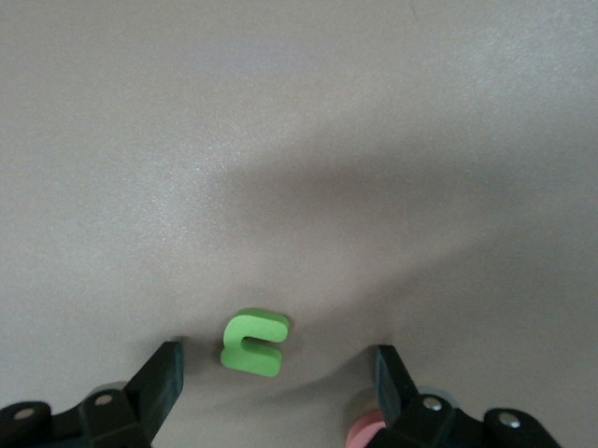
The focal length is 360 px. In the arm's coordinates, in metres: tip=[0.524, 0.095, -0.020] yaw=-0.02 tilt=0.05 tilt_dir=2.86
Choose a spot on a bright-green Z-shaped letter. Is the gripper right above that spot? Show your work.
Bright-green Z-shaped letter: at (244, 355)
Spot straight below the gripper: (279, 364)
Offset right in the picture ≈ -0.011 m
Offset up in the picture ≈ 0.014 m
Picture right, in the arm's axes = (cos(yaw), sin(yaw)) = (cos(-0.02), sin(-0.02)) = (1.000, -0.020)
Picture up, in the arm's axes = (-sin(yaw), cos(yaw)) = (0.020, 1.000)
Move = offset right × picture right + offset up × picture up = -0.011 × (1.000, -0.020) + 0.014 × (0.020, 1.000) = (-0.011, 0.014) m
New position = tip + move = (0.524, 0.095) + (-0.011, 0.014) = (0.513, 0.109) m
Distance to move = √((-0.011)² + 0.014²) = 0.018 m
Lined up (within 0.02 m)? 0.018 < 0.02, so yes
